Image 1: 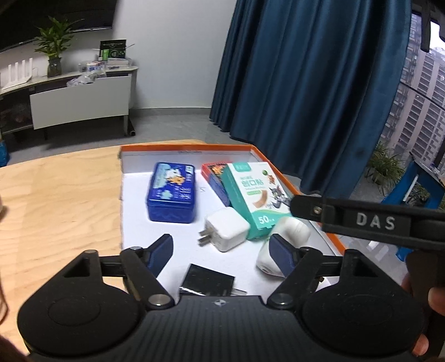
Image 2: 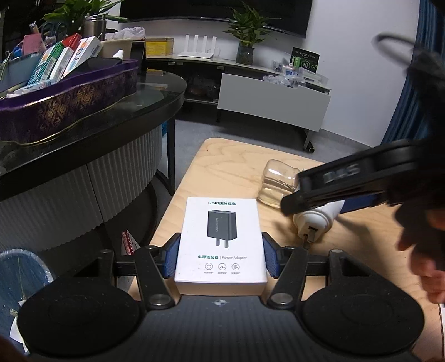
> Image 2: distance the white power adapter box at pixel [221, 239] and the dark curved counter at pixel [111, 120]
The dark curved counter at pixel [111, 120] lies at a distance from the white power adapter box at pixel [221, 239] of about 23.8cm.
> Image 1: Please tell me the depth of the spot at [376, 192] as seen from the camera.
The spot at [376, 192] is at a depth of 139.5cm.
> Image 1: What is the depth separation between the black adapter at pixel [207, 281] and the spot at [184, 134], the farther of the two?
With the black adapter at pixel [207, 281] set to zero depth, the spot at [184, 134] sits at 124.2cm.
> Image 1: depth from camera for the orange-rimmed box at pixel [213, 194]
In camera coordinates, the orange-rimmed box at pixel [213, 194] has a depth of 30.7cm.
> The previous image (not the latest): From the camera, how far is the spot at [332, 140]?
The camera sees the spot at [332, 140] at a depth of 92.6cm.
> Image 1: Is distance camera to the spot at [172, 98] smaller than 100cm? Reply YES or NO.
NO
